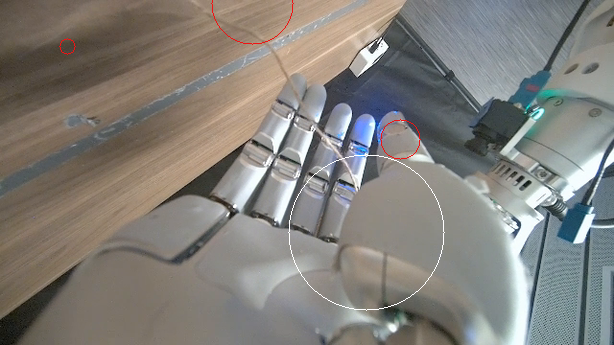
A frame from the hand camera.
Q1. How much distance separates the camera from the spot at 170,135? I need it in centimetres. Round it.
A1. 30

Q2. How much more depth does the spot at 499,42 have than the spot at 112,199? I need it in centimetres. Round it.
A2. 120

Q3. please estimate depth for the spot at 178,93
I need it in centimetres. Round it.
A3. 25

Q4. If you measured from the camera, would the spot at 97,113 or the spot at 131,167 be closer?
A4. spot at 97,113

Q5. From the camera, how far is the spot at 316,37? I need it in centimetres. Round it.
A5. 41

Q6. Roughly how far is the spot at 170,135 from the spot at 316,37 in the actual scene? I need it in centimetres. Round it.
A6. 30

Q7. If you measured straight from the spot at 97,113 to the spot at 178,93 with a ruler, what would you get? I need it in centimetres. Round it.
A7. 8

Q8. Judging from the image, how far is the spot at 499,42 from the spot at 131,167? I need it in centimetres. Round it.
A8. 218

